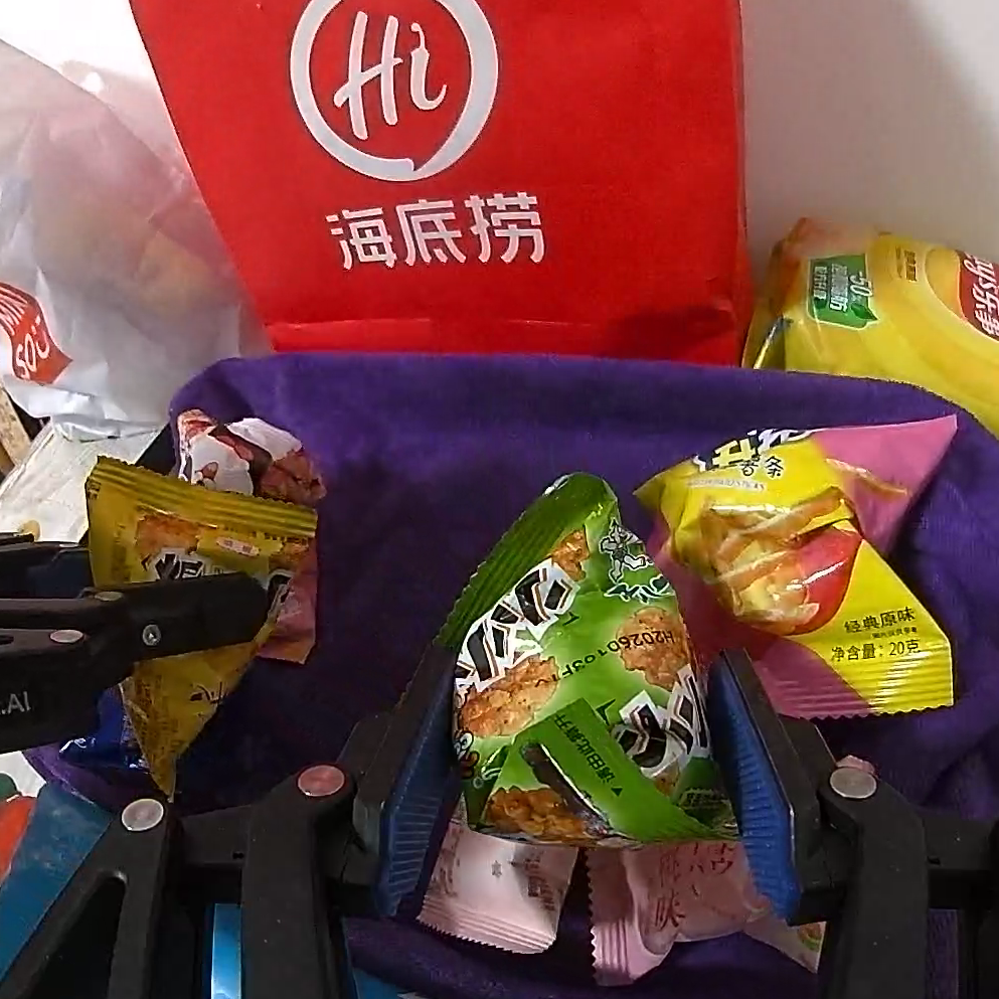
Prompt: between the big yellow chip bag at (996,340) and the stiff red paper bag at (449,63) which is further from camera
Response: big yellow chip bag

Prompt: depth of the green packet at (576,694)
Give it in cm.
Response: 9.3

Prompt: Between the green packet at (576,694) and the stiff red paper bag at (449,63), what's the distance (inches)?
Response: 7.2

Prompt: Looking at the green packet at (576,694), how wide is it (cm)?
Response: 4.2

